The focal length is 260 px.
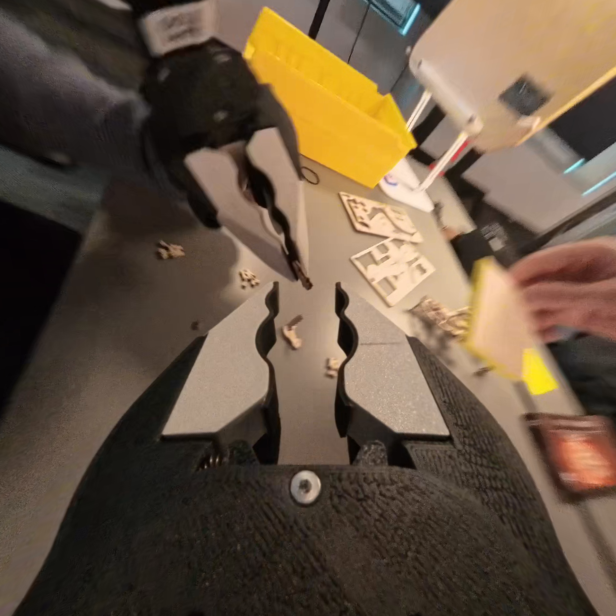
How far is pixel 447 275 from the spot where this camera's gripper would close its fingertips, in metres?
0.430

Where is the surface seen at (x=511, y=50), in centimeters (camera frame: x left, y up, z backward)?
(-33.8, 42.9, -43.0)

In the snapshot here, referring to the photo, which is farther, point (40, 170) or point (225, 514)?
point (40, 170)

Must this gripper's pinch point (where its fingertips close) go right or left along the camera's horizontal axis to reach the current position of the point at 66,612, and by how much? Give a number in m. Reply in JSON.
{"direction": "left", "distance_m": 0.034}

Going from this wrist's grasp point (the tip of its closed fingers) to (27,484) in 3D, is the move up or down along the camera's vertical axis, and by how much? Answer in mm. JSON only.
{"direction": "down", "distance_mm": 105}

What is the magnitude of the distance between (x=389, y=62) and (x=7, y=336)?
3145mm

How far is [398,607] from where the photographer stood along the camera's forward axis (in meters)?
0.037

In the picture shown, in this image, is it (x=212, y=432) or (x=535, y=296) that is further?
(x=535, y=296)

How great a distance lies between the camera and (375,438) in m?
0.067

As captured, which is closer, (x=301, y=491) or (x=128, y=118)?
(x=301, y=491)

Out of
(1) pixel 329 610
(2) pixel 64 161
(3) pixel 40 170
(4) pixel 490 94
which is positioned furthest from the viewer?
(3) pixel 40 170

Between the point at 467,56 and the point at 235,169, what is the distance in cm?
59.3

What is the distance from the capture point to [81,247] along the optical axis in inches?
8.09

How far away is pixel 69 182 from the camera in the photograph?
966 millimetres

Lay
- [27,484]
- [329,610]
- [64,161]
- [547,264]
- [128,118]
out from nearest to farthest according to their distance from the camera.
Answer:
[329,610]
[27,484]
[547,264]
[128,118]
[64,161]

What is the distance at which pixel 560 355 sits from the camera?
231.5cm

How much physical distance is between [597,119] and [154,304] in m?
2.310

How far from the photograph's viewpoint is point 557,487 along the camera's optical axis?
333 mm

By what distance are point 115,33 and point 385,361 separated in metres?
3.046

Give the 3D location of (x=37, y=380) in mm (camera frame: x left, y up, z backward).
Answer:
(163, -44, -155)

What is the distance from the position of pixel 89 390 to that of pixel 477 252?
73.1 centimetres

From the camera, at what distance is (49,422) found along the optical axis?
14.9 centimetres

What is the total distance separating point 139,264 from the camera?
22.1 cm

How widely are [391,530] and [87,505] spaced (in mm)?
58

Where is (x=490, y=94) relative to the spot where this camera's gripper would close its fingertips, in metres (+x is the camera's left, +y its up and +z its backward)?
(-0.315, 0.355, -0.292)

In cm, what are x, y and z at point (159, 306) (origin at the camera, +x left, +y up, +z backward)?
(12.1, 0.1, -21.2)

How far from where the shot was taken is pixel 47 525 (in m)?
0.131
